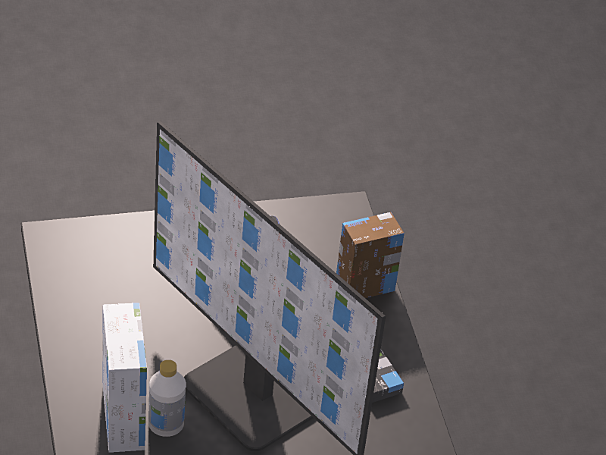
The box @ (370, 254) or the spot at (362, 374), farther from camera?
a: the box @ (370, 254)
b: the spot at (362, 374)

a

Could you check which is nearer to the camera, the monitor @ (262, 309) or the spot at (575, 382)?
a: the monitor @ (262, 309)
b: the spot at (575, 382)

a

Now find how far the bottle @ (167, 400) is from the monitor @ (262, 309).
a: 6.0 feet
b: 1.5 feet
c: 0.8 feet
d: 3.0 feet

c

